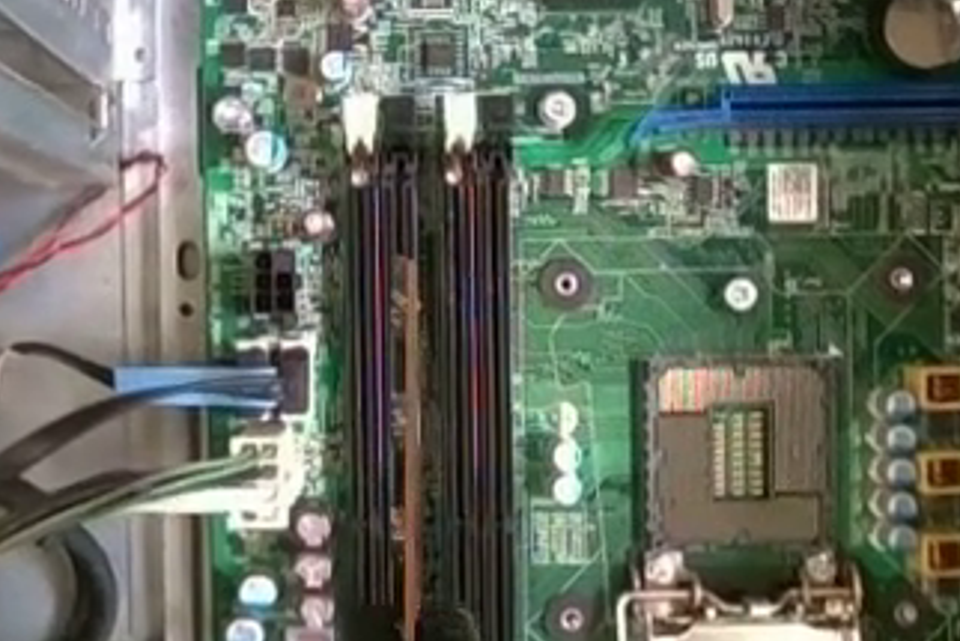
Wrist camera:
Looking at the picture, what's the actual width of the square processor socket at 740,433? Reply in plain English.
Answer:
The square processor socket at 740,433 is approximately 4 cm in width.
